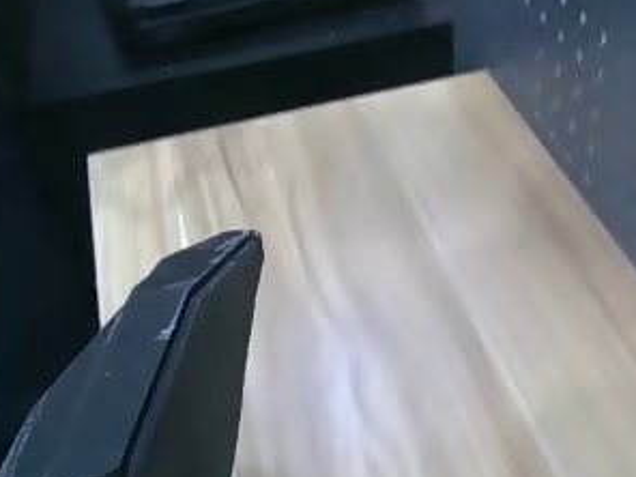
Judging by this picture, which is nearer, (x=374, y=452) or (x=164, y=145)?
(x=374, y=452)

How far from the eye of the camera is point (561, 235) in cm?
48.4

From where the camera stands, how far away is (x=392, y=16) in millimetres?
918

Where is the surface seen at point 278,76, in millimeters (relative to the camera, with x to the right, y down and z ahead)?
(-39, -169, 890)

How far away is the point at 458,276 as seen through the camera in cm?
46.9

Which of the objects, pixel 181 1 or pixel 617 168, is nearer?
pixel 617 168

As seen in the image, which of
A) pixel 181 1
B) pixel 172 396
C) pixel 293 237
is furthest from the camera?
pixel 181 1

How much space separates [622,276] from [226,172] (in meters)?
0.255

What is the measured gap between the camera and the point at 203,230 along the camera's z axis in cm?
51.7

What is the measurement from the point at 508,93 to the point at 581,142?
10.7cm

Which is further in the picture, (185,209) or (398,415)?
(185,209)

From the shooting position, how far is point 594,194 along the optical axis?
1.601 feet

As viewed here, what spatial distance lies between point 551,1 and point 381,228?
0.167 metres

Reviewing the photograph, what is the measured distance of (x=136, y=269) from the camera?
498mm

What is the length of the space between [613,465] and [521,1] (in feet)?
0.968

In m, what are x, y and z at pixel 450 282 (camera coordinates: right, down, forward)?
(0.074, 0.024, 0.467)

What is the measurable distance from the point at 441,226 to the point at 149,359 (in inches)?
16.43

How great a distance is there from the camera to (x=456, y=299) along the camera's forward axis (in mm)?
457

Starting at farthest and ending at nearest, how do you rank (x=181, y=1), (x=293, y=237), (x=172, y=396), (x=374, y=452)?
(x=181, y=1)
(x=293, y=237)
(x=374, y=452)
(x=172, y=396)

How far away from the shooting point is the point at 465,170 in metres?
0.538

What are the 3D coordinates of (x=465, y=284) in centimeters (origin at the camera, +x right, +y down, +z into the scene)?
(8.2, 2.5, 46.5)

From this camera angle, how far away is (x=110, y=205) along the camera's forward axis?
0.543 meters

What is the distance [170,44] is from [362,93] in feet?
0.672
